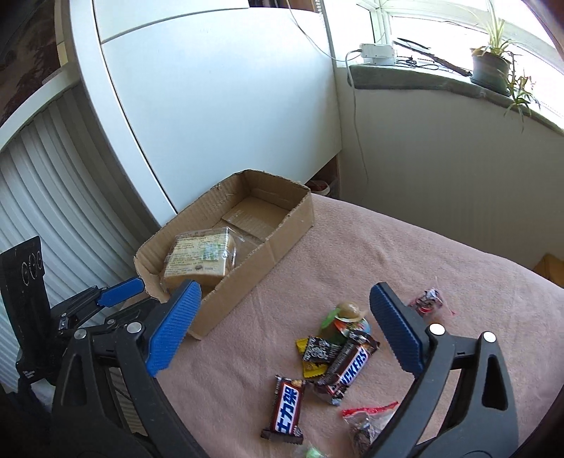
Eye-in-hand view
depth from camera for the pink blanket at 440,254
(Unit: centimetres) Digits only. 24.6
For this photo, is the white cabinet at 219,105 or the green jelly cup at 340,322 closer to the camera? green jelly cup
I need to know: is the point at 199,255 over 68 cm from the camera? no
